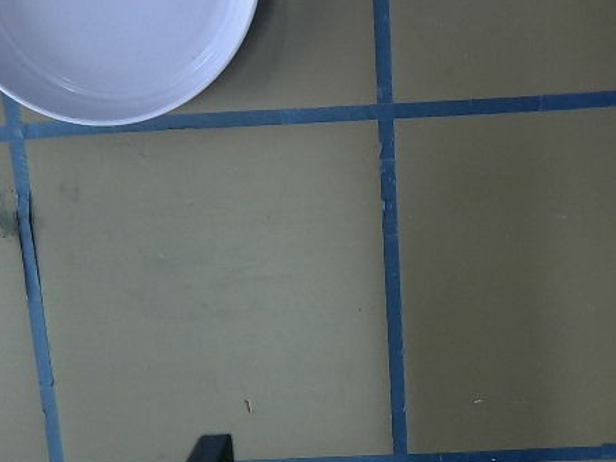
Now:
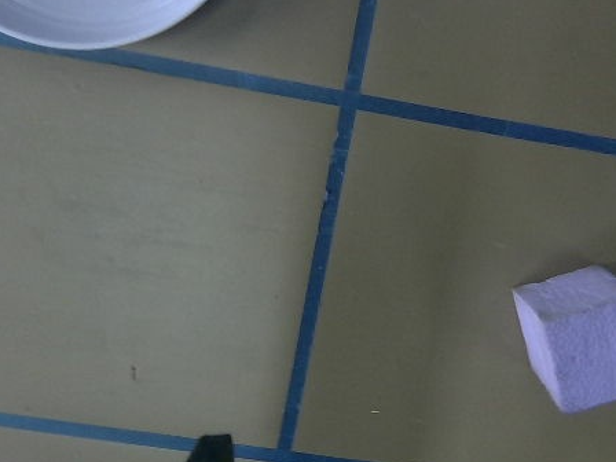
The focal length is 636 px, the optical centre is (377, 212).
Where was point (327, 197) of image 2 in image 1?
[385, 206]
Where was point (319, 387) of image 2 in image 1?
[418, 387]
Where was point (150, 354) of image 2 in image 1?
[256, 385]
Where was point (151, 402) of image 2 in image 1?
[267, 430]
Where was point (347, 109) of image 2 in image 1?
[384, 120]
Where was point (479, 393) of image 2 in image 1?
[575, 365]
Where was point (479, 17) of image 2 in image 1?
[489, 4]
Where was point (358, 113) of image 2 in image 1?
[396, 122]
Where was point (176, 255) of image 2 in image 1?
[260, 289]
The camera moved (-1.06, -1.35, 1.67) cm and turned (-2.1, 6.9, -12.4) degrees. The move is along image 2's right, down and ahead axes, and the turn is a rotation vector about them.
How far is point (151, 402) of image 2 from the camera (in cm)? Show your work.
Match in image 1: (267, 430)
Lens distortion: small
With the camera's turn undone = (267, 430) rotated by (2.1, -6.9, 12.4) degrees = (145, 374)
Disparity in y = 374 - 402 = -28 px
Pixels from centre = 374 - 212 = 162 px
Depth = (focal length × move down - pixels from centre × move ahead) / disparity = (636 × (-1.35) - 162 × 1.67) / (-28) = (-858.6 - 270.54) / (-28) = -1129.14 / (-28) = 40.3 cm
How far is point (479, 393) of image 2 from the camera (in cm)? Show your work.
Match in image 1: (575, 365)
Lens distortion: small
With the camera's turn undone = (575, 365) rotated by (2.1, -6.9, 12.4) degrees = (460, 366)
Disparity in y = 366 - 393 = -27 px
Pixels from centre = 366 - 212 = 154 px
Depth = (focal length × move down - pixels from centre × move ahead) / disparity = (636 × (-1.35) - 154 × 1.67) / (-27) = (-858.6 - 257.18) / (-27) = -1115.78 / (-27) = 41.3 cm
